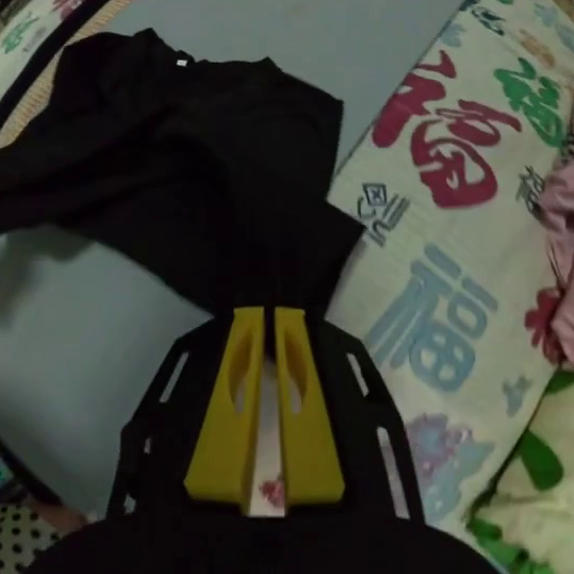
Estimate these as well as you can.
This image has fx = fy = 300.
Prompt: What depth would a depth sensor at the camera report for pixel 480,299?
Options: 124 cm | 42 cm | 24 cm | 72 cm
Response: 42 cm

Prompt: how far away is pixel 402,387 from the camera in this shot
Options: 41 cm | 66 cm
Response: 41 cm

Prompt: What is the true 3D distance from pixel 441,318 to pixel 498,187?
Options: 25 cm | 15 cm | 41 cm | 9 cm
Response: 25 cm

Prompt: What is the direct line distance between pixel 473,110 and pixel 480,299?
Options: 64 cm | 124 cm | 33 cm
Response: 33 cm

Prompt: Roughly how far is pixel 527,220 from pixel 469,405 in the actual scene?
Options: 69 cm | 145 cm | 32 cm | 308 cm
Response: 32 cm

Prompt: From where this photo was taken, how far away is pixel 527,220?
Options: 42 cm | 78 cm | 23 cm
Response: 42 cm

Prompt: Estimate how far from the lens pixel 441,318 is.
Options: 22 cm | 79 cm | 11 cm | 42 cm
Response: 42 cm

